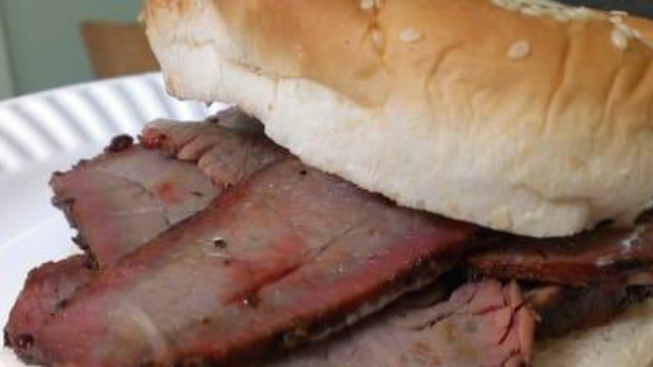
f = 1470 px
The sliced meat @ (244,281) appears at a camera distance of 9 in.
